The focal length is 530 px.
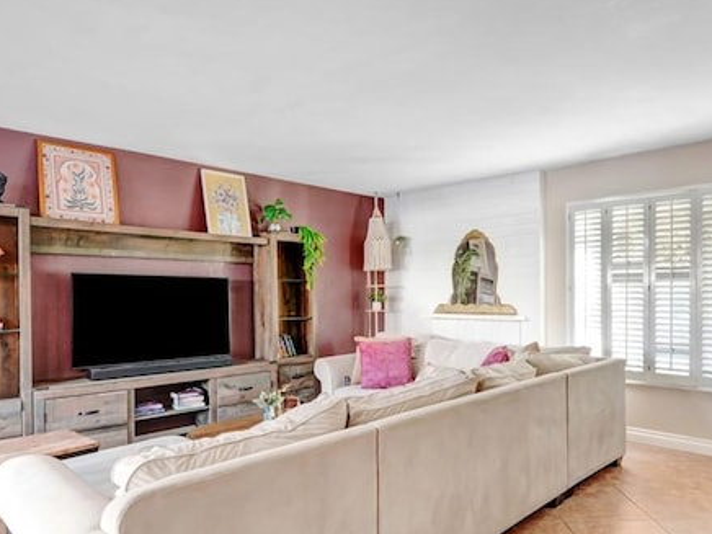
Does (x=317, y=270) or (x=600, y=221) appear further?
(x=317, y=270)

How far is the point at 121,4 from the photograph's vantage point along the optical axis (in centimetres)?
219

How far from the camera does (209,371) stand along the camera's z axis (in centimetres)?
433

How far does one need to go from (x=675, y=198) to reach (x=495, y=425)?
280 cm

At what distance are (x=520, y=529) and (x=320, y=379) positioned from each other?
2480mm

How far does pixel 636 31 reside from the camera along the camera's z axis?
2309mm

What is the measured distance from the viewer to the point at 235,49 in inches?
101

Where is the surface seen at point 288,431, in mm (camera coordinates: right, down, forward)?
(-224, 555, 1771)

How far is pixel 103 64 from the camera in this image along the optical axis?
9.04 feet

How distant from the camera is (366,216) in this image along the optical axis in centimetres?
628

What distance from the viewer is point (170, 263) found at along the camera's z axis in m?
4.64

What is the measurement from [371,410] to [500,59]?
179cm

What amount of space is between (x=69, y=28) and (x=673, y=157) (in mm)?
4106

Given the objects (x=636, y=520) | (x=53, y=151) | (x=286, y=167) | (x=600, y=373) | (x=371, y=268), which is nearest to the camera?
(x=636, y=520)

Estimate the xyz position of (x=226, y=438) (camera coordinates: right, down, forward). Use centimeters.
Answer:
(-41, 55, 169)

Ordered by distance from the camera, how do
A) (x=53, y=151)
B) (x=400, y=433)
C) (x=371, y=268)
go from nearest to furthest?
(x=400, y=433)
(x=53, y=151)
(x=371, y=268)

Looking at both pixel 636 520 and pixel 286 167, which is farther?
pixel 286 167

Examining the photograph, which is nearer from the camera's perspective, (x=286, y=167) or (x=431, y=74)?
(x=431, y=74)

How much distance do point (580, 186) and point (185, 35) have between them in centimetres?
356

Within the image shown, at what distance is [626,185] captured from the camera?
4383 millimetres

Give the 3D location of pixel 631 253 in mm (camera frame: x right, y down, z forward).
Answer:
(2291, -104, 4304)

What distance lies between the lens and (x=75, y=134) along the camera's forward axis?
3960mm

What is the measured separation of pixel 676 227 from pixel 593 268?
28.9 inches
